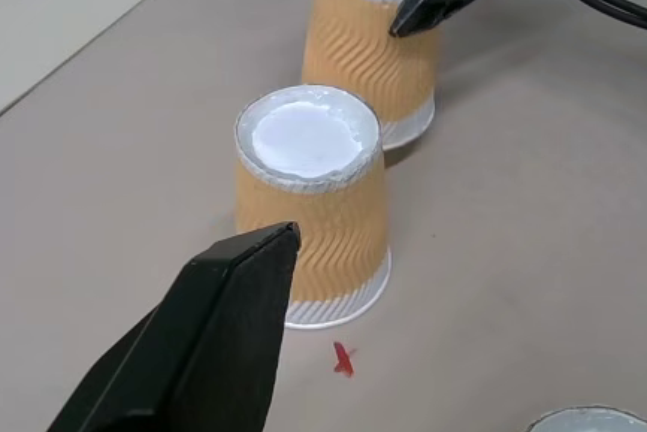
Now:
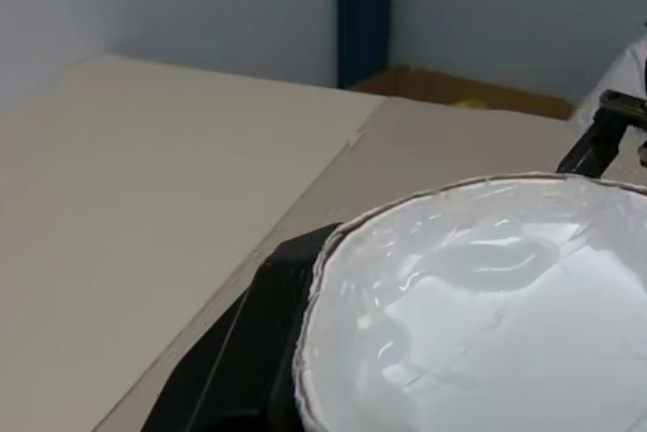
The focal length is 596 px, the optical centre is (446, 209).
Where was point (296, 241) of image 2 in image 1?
on the gripper
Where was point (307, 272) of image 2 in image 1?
on the gripper
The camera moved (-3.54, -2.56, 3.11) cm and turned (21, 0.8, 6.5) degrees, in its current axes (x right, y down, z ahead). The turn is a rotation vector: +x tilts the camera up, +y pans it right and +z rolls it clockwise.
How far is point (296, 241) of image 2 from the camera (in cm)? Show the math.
Match in image 1: it moves with the camera, so can't triangulate
Estimated depth ≈ 7.8 cm
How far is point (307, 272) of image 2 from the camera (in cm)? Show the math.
Match in image 1: it moves with the camera, so can't triangulate
Estimated depth ≈ 7.1 cm
